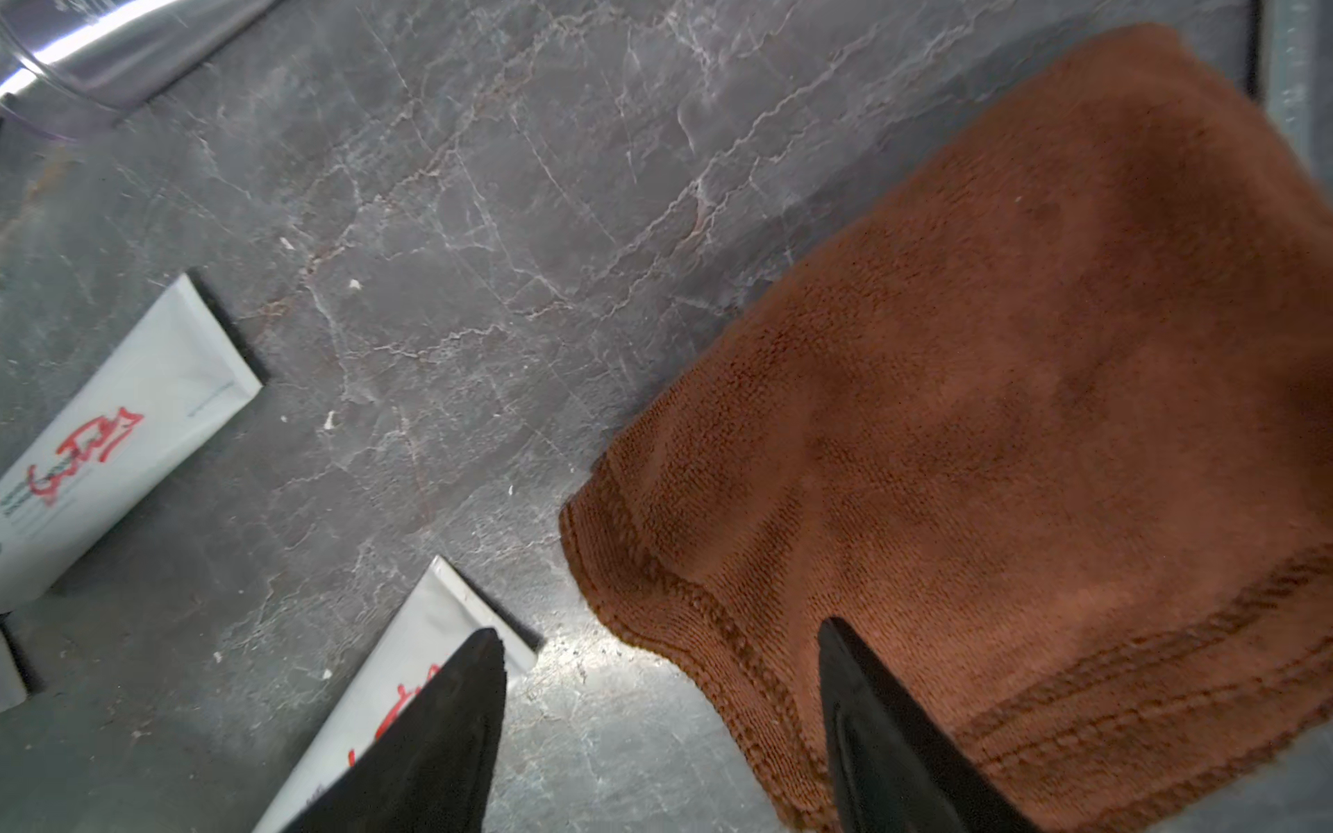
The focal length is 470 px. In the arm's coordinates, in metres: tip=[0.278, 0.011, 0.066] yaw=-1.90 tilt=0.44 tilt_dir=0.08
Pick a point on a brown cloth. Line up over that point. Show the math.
Brown cloth: at (1010, 432)
Spot straight below the gripper: (678, 610)
Gap right in the picture: about 0.081 m
Gap up in the picture: about 0.045 m
Picture right, in the arm's axes = (cos(yaw), sin(yaw)) = (cos(-1.90), sin(-1.90)) = (-0.323, -0.946)
Picture up, in the arm's axes = (-sin(yaw), cos(yaw)) = (0.946, -0.323)
Move = gap right * picture right + gap up * picture up = 0.081 * (-0.323, -0.946) + 0.045 * (0.946, -0.323) = (0.016, -0.091) m
Target = tip + move = (0.278, 0.011) + (0.016, -0.091) = (0.294, -0.080) m
Length of the move = sqrt(0.016^2 + (-0.091)^2) = 0.092 m
Lined up to begin with (within 0.02 m)? 0.092 >= 0.02, so no
